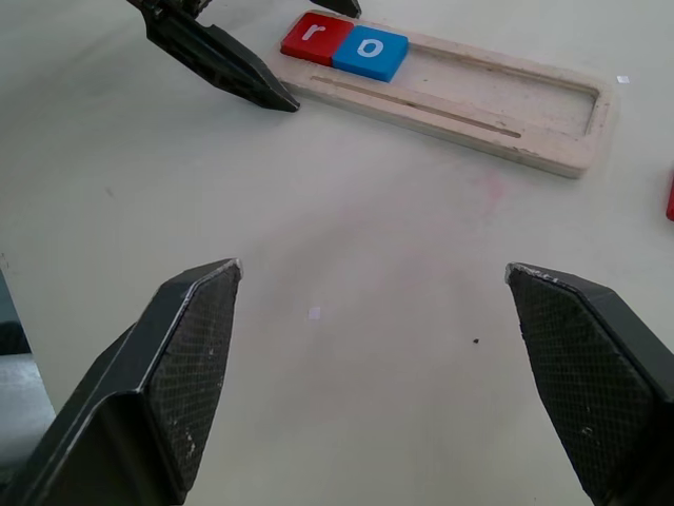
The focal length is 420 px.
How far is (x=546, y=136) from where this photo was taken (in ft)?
0.607

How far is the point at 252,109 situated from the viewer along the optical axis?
21.9 centimetres

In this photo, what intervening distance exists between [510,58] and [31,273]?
255mm

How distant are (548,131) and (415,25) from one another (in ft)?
0.341

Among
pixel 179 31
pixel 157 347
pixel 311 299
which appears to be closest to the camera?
pixel 157 347

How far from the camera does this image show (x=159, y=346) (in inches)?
2.43

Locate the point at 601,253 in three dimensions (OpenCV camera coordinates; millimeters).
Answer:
(105, 1, 161)

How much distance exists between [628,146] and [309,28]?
170 mm

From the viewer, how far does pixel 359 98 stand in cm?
20.8

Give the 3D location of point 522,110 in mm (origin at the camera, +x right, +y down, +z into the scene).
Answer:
(92, -68, 199)

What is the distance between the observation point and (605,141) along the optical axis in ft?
0.609

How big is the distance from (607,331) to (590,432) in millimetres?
17

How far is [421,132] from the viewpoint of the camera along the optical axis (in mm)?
200

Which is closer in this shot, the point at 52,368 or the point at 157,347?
the point at 157,347

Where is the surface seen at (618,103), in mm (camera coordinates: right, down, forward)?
(134, -69, 193)

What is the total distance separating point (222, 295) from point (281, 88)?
150 mm

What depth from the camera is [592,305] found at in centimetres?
7.1

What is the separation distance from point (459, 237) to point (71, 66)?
25.6 cm

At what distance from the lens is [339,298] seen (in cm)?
16.2

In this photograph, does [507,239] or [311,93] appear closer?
[507,239]

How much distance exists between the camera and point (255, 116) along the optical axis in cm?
21.6

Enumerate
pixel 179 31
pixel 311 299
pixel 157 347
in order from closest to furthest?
pixel 157 347 → pixel 311 299 → pixel 179 31
